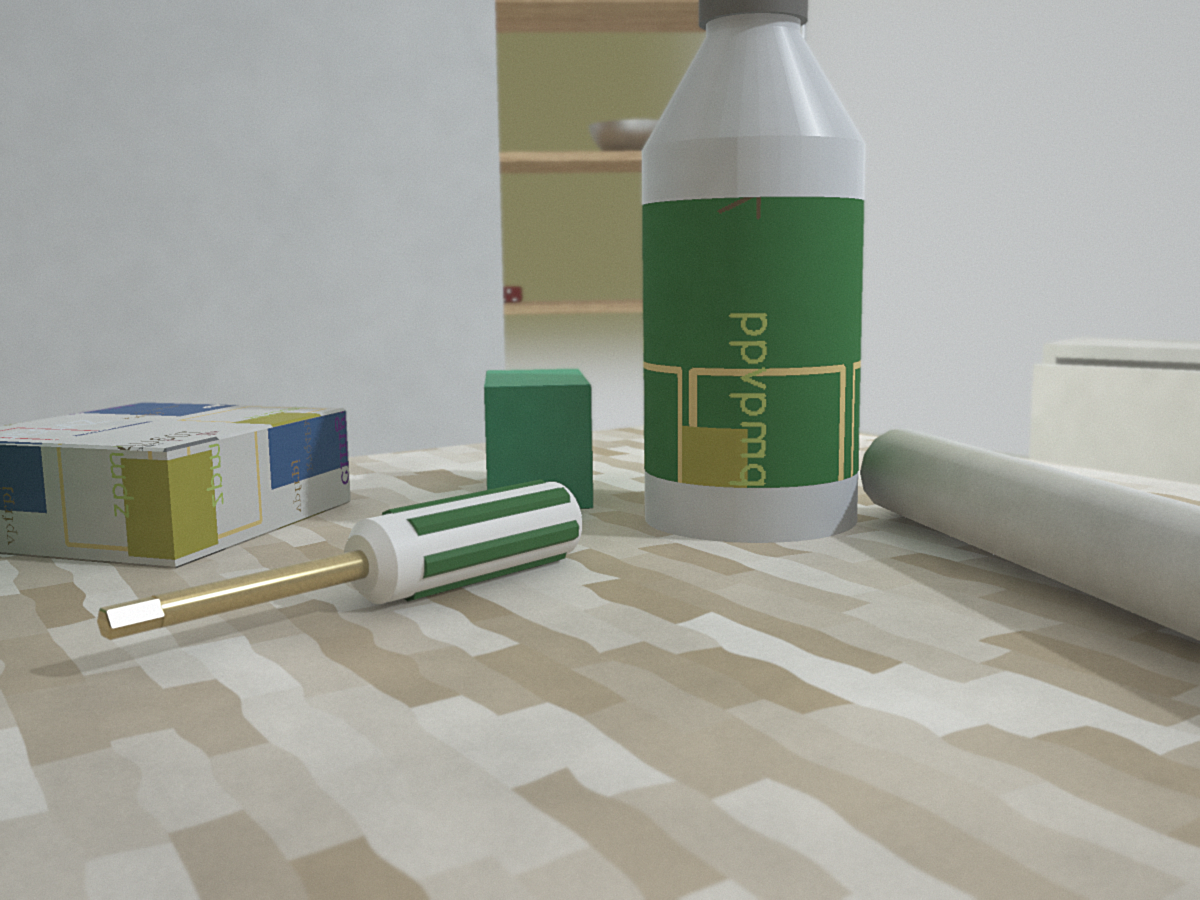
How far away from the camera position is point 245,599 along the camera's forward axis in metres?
0.225

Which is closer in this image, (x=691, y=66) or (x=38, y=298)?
(x=691, y=66)

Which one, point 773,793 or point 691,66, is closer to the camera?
point 773,793

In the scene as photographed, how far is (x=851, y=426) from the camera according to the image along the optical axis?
0.313 meters

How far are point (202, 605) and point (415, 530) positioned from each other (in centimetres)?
4.9

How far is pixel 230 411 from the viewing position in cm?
35.5

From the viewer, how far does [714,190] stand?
0.961ft

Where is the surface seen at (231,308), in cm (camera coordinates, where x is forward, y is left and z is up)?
(68.2, 22.2, 8.5)

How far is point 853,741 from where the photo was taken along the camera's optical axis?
0.177m

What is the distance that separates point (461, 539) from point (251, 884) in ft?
0.405

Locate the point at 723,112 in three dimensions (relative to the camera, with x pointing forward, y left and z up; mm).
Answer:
(293, -32, 87)

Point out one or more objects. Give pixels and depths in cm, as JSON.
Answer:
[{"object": "screwdriver", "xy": [391, 557], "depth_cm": 24.4}, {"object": "box", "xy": [166, 480], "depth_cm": 28.2}]

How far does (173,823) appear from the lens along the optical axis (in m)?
0.154

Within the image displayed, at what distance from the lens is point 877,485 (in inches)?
12.76

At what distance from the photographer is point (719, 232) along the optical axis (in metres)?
0.294

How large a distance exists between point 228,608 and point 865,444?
308mm

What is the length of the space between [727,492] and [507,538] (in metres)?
0.068

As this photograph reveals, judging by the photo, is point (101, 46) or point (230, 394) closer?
point (101, 46)
